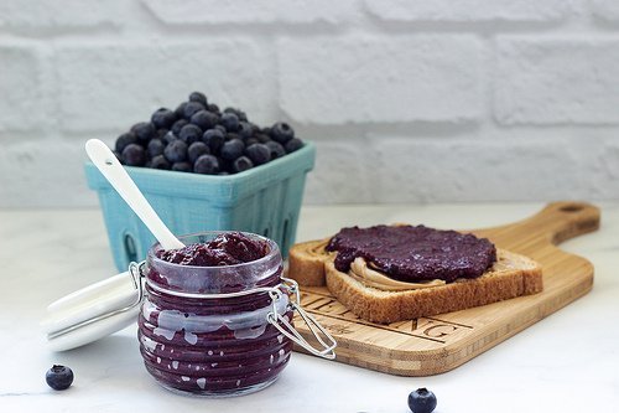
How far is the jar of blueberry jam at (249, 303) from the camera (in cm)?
85.4
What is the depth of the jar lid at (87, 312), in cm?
90.9
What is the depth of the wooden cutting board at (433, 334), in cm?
93.7
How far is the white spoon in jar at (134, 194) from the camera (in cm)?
90.6
